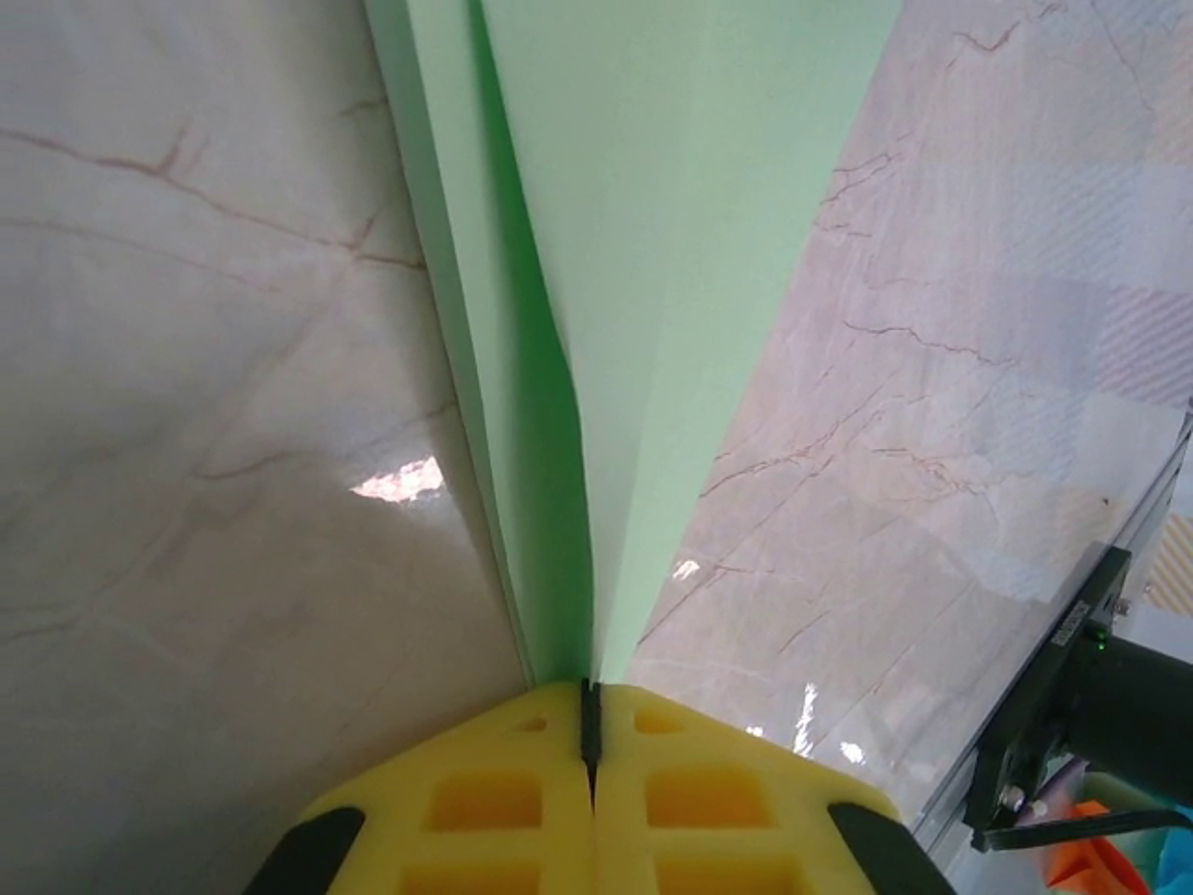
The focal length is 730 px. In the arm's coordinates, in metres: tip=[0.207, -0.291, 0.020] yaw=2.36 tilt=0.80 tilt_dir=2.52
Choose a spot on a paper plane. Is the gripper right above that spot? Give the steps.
Paper plane: pixel (644, 282)
Spot straight below the gripper: (564, 708)
Gap right in the picture: about 0.011 m
Gap up in the picture: about 0.054 m
Picture right, in the arm's axes = (cos(yaw), sin(yaw)) = (cos(2.36), sin(2.36)) = (-0.710, 0.704)
Picture up, in the arm's axes = (-sin(yaw), cos(yaw)) = (-0.704, -0.710)
Move = gap right * picture right + gap up * picture up = 0.011 * (-0.710, 0.704) + 0.054 * (-0.704, -0.710) = (-0.046, -0.031) m
Goal = tip + move = (0.207, -0.291) + (-0.046, -0.031) = (0.161, -0.322) m
Length of the move = sqrt((-0.046)^2 + (-0.031)^2) = 0.055 m
Lined up (within 0.02 m)? 0.055 >= 0.02, so no
